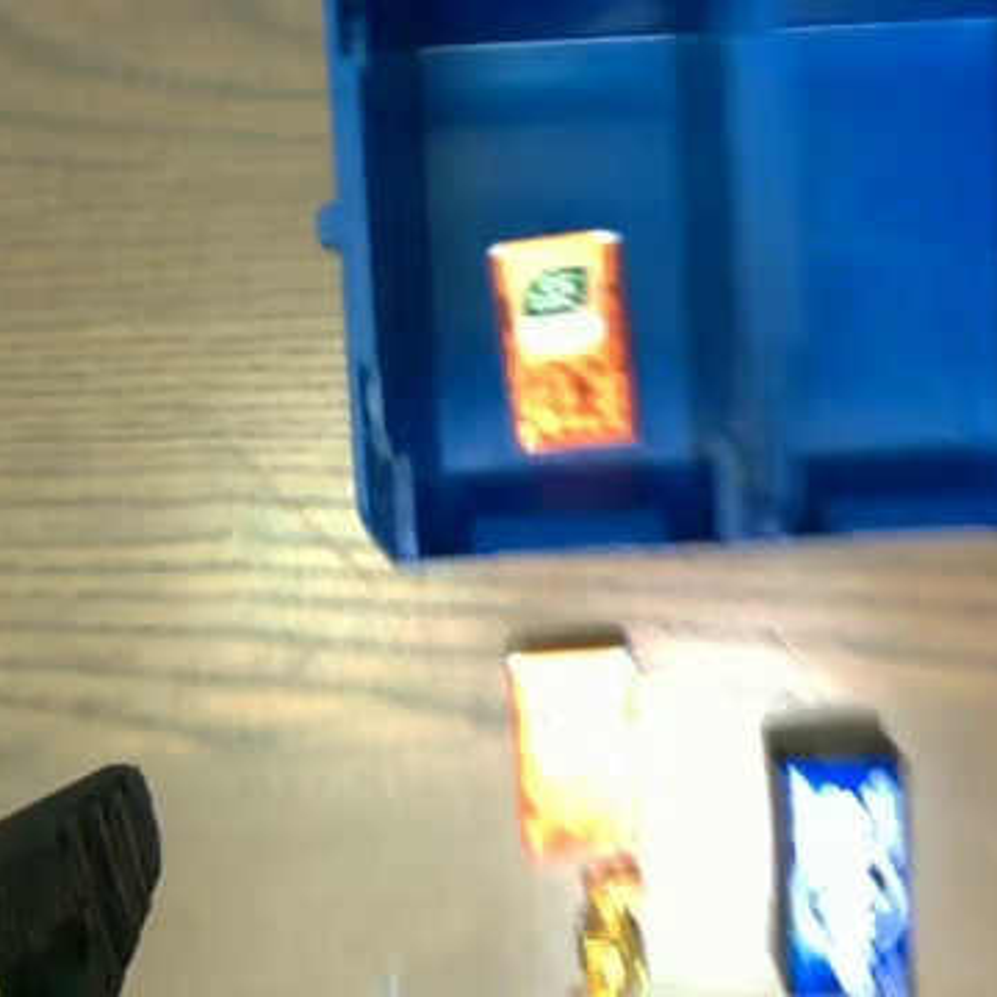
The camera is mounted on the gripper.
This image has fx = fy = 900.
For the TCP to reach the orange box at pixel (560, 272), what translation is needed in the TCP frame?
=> 1.5 cm left, 1.7 cm up, 19.5 cm forward
